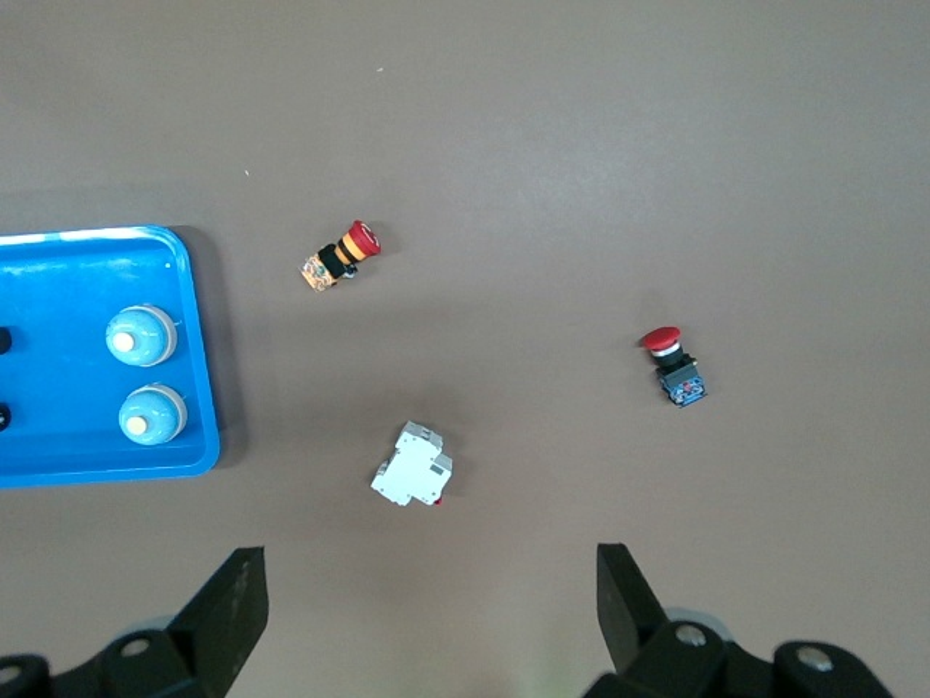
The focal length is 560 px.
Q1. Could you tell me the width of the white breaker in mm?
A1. 65 mm.

